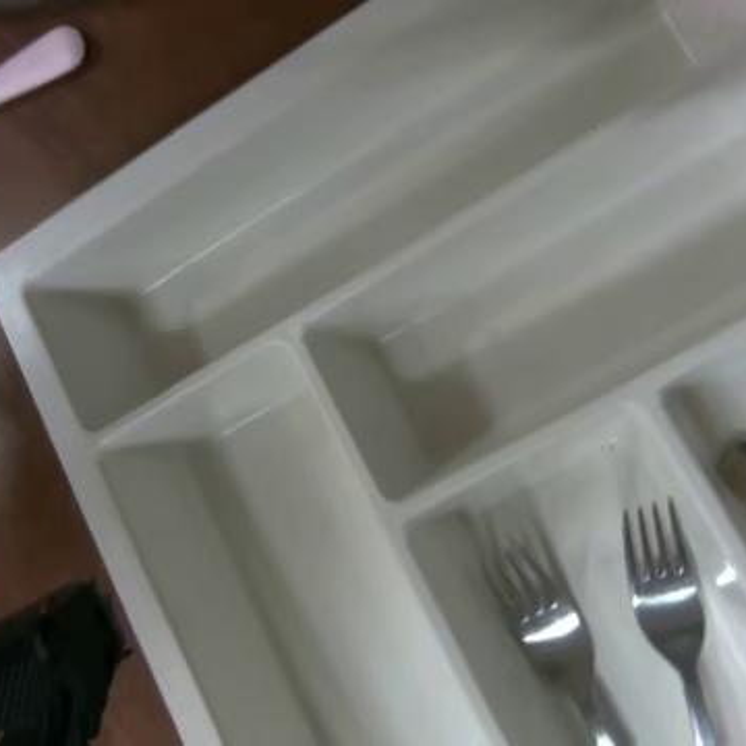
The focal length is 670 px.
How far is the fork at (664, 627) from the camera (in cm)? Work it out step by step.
Actual span ~ 2.3 cm
Edge pixels: (643, 632), (702, 620)
Span in pixels = sqrt((702 - 643)**2 + (632 - 620)**2) = 60 px
Depth = focal length * actual span / span in pixels = 670 * 2.3 / 60 = 25.7 cm
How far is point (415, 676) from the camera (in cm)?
28.8
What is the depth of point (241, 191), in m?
0.29
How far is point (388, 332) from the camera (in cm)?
29.5
